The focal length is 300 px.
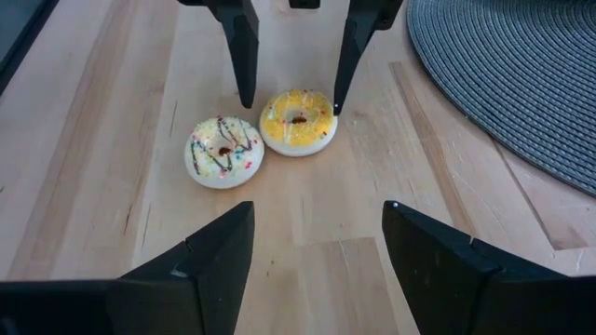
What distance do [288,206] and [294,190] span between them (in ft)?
0.04

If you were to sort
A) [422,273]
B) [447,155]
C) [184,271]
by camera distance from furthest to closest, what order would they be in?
[447,155]
[422,273]
[184,271]

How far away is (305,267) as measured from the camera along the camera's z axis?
159mm

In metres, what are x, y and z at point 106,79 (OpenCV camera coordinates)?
(-0.159, -0.073, 0.253)

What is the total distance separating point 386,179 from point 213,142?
0.11 meters

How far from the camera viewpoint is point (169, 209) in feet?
0.60

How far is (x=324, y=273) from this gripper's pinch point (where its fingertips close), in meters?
0.06

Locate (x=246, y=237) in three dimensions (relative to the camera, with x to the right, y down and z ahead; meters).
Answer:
(-0.014, 0.021, 0.088)

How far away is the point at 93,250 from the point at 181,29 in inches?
8.30

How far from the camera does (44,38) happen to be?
0.29 metres

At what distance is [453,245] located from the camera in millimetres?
73

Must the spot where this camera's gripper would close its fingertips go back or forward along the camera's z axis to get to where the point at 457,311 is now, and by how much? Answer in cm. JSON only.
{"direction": "back", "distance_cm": 4.1}

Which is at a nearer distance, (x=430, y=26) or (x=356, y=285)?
(x=356, y=285)

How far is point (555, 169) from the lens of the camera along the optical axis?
176 mm

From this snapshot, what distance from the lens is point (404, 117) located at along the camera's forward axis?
8.17 inches

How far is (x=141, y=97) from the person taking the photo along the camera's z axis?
23.9 centimetres

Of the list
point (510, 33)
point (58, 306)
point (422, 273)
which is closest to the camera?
point (58, 306)

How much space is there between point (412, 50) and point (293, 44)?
0.321 feet

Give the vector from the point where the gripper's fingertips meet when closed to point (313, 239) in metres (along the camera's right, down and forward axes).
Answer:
(-0.001, 0.022, 0.058)

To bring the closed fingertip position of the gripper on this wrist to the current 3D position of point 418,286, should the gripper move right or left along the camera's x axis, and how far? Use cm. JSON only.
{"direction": "right", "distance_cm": 2.4}

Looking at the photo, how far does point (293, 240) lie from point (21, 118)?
0.24 meters

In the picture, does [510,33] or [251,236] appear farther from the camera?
[510,33]

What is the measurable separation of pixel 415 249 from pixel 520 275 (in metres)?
0.03

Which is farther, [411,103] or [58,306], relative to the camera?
[411,103]

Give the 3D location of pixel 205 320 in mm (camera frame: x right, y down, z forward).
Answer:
(-18, 31, 60)

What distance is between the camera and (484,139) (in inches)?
7.61

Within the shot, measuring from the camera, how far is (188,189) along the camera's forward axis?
0.19 metres
